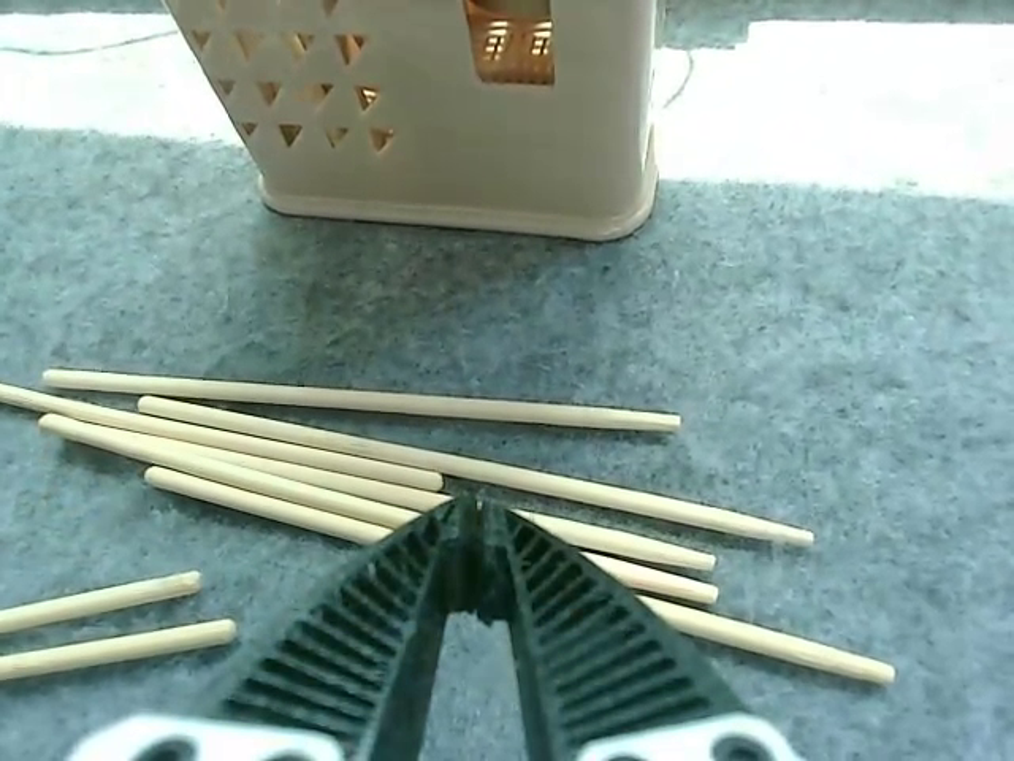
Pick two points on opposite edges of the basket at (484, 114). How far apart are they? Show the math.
Real size ≈ 13.1 cm
Edges: (232, 119), (650, 119)
Size in the image = 650 - 232 = 418 px
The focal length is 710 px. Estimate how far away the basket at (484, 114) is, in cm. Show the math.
Depth = focal length · real size / size in the image = 710 · 13.1 / 418 = 22.3 cm
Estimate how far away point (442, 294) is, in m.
0.232
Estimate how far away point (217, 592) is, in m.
0.184
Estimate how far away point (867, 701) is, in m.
0.158
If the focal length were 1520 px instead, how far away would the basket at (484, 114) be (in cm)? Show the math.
Depth = focal length · real size / size in the image = 1520 · 13.1 / 418 = 47.6 cm
